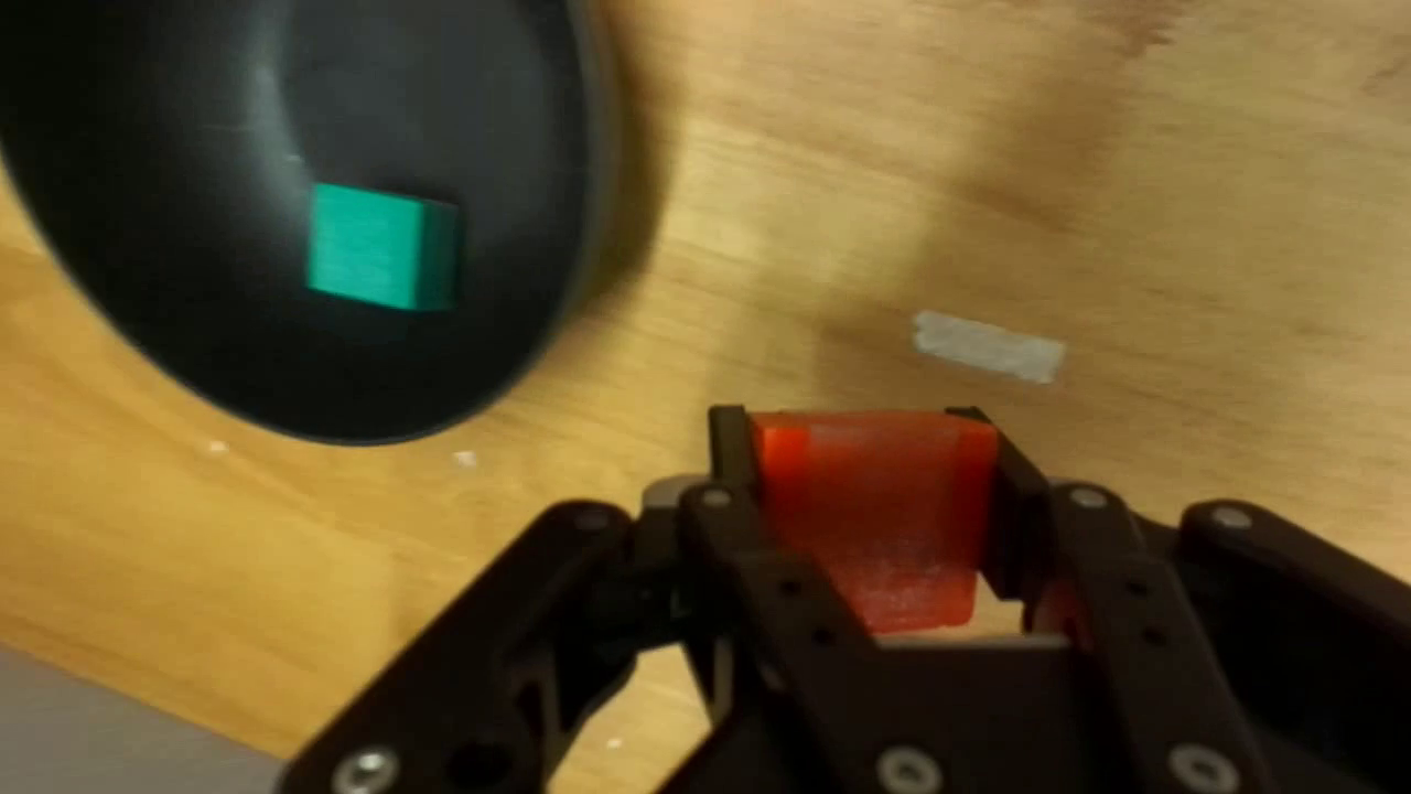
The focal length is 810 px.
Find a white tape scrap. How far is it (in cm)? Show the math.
Position in the image: (972, 343)
Opposite edges: (917, 330), (1060, 365)
Size in pixels = √((1060 − 917)² + (365 − 330)²) = 147 px
Real size ≈ 4.1 cm
Depth = focal length × real size / size in pixels = 810 × 4.1 / 147 = 22.6 cm
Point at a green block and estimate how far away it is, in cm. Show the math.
Position in the image: (384, 235)
Opposite edges: (374, 302), (392, 195)
Size in pixels = √((392 − 374)² + (302 − 195)²) = 109 px
Real size ≈ 3.3 cm
Depth = focal length × real size / size in pixels = 810 × 3.3 / 109 = 24.5 cm
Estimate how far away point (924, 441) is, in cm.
14.0
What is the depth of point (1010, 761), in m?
0.079
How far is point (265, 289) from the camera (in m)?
0.264
